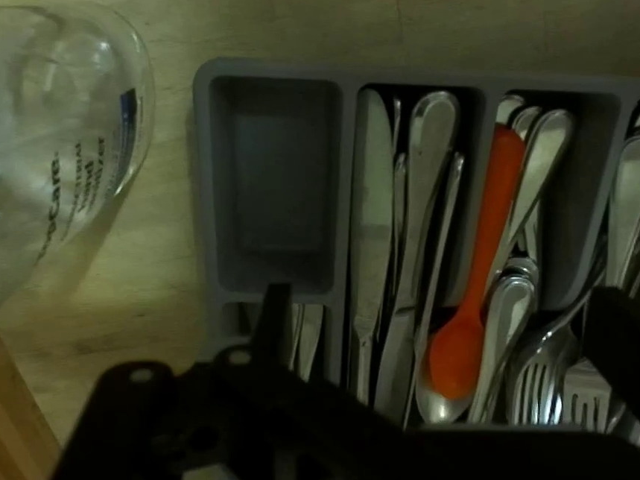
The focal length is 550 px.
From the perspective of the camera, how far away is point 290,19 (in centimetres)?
26.9

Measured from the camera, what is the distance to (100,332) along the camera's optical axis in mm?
348

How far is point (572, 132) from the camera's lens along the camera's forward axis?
0.902 ft

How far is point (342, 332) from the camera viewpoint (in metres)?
0.31

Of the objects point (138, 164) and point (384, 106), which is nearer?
point (384, 106)

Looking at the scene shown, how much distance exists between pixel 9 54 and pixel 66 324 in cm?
22.3

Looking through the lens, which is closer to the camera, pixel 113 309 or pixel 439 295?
pixel 439 295

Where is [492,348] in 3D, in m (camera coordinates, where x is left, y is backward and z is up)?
(-0.100, -0.315, -0.063)

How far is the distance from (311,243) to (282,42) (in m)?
0.11

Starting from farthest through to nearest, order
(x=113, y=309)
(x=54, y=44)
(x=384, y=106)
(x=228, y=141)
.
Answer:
1. (x=113, y=309)
2. (x=228, y=141)
3. (x=384, y=106)
4. (x=54, y=44)

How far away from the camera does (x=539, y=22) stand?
27.0cm

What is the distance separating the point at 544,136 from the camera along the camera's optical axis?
0.28 metres

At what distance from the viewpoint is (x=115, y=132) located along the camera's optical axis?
0.23m

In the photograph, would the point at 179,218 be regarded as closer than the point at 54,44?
No

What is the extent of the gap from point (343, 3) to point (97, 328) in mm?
242

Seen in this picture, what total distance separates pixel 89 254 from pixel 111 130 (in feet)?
0.42

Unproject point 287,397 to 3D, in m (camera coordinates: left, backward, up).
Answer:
(0.006, -0.094, -0.027)

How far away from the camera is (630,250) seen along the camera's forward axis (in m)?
0.28

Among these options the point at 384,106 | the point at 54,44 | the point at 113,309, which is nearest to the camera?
the point at 54,44

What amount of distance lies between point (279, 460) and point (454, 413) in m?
0.26

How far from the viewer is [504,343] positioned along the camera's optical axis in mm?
314

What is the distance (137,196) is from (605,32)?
0.857ft

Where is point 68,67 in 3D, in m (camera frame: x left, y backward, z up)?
(0.087, -0.192, 0.060)
